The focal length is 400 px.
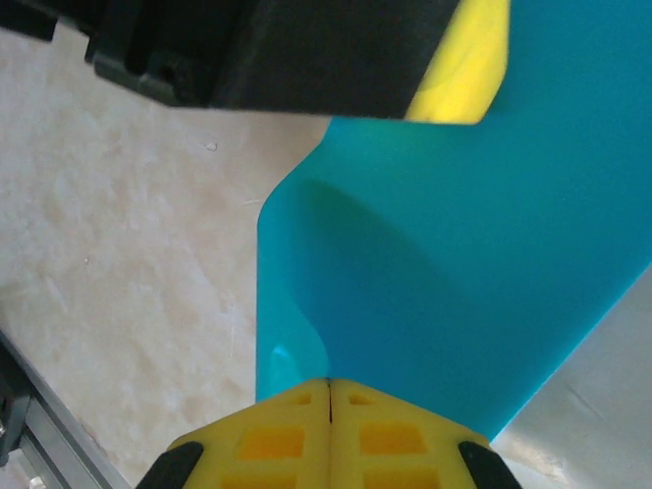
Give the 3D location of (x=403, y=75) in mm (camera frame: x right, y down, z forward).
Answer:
(14, -31, 72)

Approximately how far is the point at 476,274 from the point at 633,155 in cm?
4.8

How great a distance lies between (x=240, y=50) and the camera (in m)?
0.06

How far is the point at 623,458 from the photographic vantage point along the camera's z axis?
0.10 m

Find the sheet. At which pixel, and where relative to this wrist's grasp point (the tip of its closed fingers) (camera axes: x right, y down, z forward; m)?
(458, 255), offset (0.039, -0.033, 0.026)

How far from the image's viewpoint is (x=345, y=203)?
0.14 meters

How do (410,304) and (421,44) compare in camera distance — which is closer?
(421,44)

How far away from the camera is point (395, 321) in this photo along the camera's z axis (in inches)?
5.10

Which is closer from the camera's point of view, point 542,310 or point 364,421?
point 364,421

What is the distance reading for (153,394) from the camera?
0.634ft

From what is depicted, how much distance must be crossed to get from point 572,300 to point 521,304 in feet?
0.04

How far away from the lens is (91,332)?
0.715 ft

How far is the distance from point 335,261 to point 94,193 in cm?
14.9

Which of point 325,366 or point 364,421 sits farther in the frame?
point 325,366

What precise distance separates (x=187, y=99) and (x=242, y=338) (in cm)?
11.6

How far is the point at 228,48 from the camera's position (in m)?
0.06

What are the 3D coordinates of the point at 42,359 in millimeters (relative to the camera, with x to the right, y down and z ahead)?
(-177, 68, 246)

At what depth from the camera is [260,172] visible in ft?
0.51
